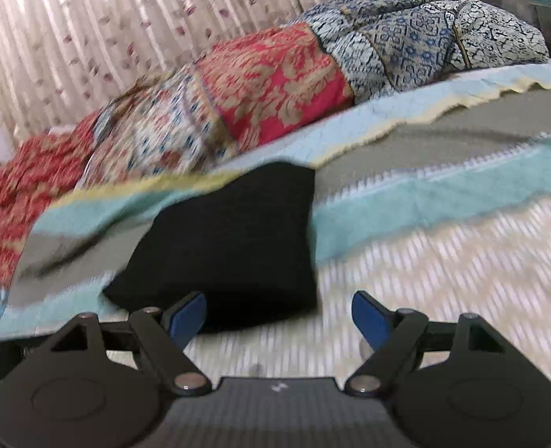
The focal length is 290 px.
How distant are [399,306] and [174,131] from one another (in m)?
0.49

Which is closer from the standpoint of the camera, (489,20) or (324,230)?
(324,230)

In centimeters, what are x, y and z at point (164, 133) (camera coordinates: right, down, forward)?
(-21.8, -17.8, 53.9)

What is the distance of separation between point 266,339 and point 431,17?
0.67 m

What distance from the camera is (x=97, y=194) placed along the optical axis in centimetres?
57.7

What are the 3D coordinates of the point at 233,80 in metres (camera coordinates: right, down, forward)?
(-0.078, -0.267, 0.508)

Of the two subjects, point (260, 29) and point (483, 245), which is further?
point (260, 29)

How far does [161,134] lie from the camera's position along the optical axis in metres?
0.54

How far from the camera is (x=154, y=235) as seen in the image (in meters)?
0.36

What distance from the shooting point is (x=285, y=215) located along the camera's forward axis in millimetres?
280

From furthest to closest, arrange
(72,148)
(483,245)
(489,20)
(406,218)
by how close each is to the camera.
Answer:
1. (72,148)
2. (489,20)
3. (406,218)
4. (483,245)

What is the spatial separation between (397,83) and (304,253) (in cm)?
42.9

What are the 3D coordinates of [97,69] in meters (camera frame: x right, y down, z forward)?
(-0.717, -0.621, 0.922)

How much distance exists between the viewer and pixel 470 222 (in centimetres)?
23.1

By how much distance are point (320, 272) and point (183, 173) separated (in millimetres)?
356

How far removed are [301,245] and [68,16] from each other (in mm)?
1316

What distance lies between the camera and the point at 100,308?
1.278 ft

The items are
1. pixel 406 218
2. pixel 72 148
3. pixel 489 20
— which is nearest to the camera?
pixel 406 218

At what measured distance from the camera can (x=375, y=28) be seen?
1.592ft

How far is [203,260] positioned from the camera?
10.34 inches

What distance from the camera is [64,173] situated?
768 mm

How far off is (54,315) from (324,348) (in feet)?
1.72

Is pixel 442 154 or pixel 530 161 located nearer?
pixel 530 161
